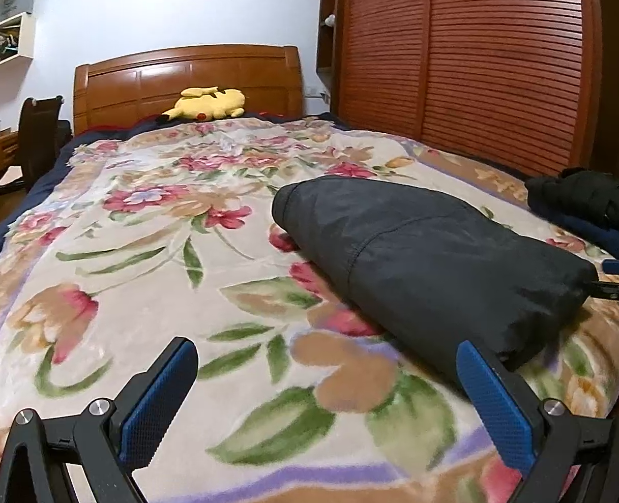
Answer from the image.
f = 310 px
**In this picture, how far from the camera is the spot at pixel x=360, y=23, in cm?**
Approximately 130.1 cm

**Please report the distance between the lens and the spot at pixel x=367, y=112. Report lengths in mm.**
Approximately 1432 mm

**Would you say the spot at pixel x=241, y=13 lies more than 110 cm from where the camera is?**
Yes

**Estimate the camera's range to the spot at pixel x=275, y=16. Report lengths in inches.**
Approximately 62.2 in

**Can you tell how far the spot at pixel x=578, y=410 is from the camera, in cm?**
Approximately 16.8 cm

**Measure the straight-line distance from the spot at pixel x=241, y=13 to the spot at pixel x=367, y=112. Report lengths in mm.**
Approximately 1047 mm

